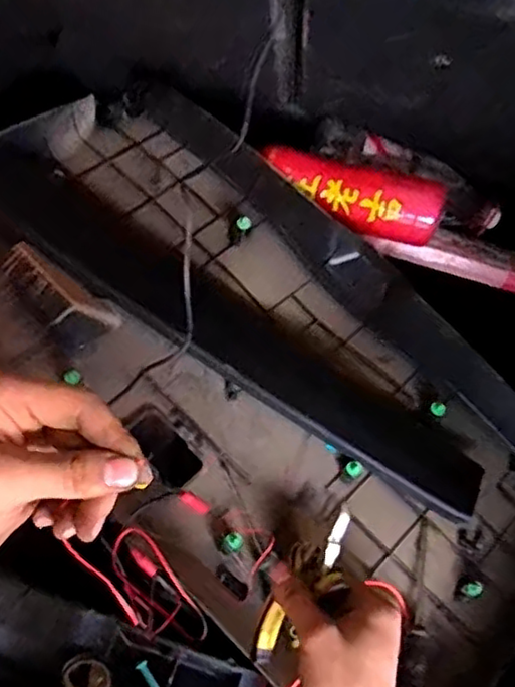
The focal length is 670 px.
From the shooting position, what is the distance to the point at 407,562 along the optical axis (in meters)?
0.771

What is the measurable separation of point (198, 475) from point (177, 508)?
51 millimetres

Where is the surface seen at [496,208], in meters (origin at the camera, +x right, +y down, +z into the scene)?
(0.350, -0.192, 1.062)

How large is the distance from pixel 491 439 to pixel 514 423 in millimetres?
36

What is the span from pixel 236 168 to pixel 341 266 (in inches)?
7.81

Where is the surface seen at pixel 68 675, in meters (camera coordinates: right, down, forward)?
(-0.206, 0.361, 0.675)

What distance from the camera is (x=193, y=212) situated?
3.084 feet

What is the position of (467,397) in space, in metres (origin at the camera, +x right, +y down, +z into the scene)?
(0.276, 0.075, 0.911)

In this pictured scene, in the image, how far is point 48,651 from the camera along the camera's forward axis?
2.233ft

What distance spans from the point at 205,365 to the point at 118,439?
20.45 inches

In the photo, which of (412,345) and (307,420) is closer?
(307,420)

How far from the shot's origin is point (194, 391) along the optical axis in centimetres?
80.9

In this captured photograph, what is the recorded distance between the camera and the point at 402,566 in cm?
76.6

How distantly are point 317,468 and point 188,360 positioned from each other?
20.4cm

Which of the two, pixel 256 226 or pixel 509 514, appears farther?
pixel 256 226

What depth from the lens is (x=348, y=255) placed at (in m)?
0.951

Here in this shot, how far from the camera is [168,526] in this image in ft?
2.364

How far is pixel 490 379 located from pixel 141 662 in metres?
0.567

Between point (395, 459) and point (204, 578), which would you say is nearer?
point (204, 578)

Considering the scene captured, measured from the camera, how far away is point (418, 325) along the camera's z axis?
0.945 meters

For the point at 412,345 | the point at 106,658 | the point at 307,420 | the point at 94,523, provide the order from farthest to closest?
the point at 412,345
the point at 307,420
the point at 106,658
the point at 94,523

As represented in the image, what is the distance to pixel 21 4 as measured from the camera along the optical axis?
876mm

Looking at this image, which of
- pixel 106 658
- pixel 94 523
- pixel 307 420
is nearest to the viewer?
pixel 94 523
